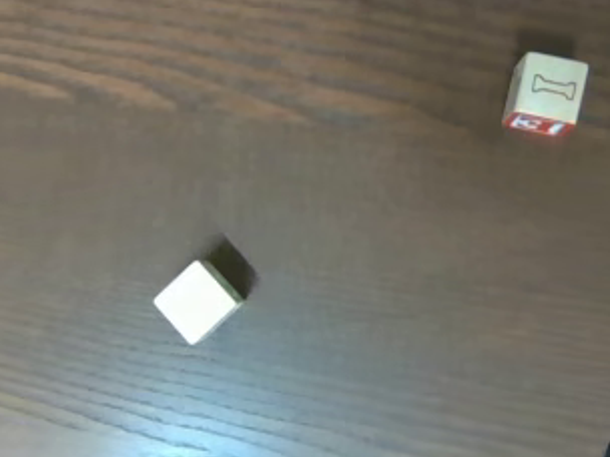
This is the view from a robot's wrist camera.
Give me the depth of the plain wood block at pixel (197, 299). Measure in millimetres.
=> 319 millimetres
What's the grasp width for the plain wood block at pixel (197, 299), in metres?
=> 0.03 metres
